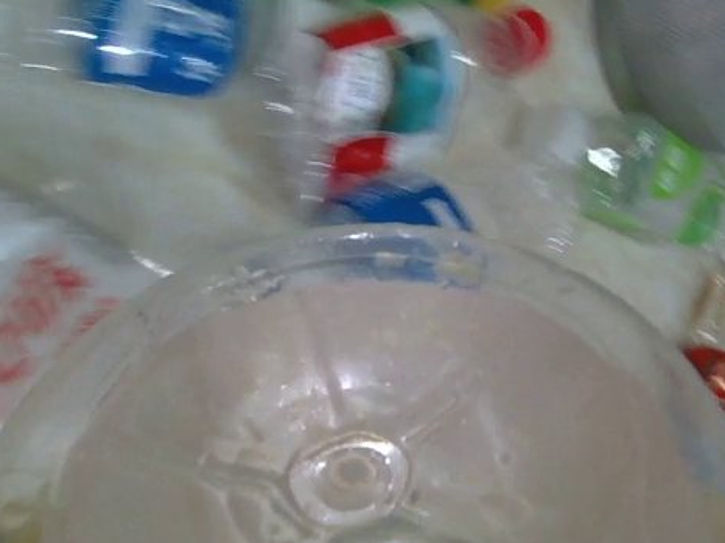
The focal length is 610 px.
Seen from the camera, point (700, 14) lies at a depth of 31 cm.
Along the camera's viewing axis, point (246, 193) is 28 cm out.
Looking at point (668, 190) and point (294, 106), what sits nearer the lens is point (294, 106).
